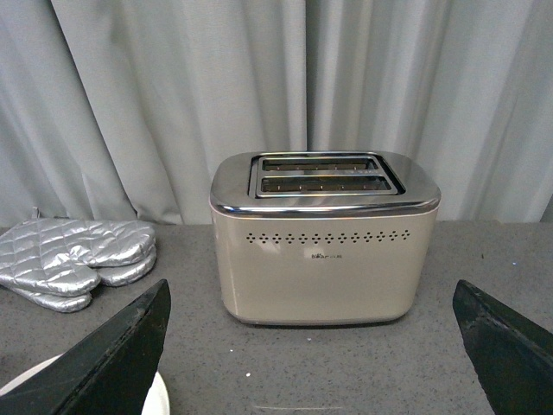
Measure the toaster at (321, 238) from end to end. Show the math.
Actual size ≈ 23.2 cm
Opposite edges: (215, 238), (429, 238)
Size in the image = 429 - 215 = 214 px
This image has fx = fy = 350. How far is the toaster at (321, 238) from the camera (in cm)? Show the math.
Depth = focal length · actual size / size in the image = 350 · 23.2 / 214 = 37.9 cm
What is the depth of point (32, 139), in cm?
55.0
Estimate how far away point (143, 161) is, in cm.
56.0
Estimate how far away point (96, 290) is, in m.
0.49
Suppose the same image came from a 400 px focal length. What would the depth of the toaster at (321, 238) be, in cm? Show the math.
Depth = focal length · actual size / size in the image = 400 · 23.2 / 214 = 43.4 cm
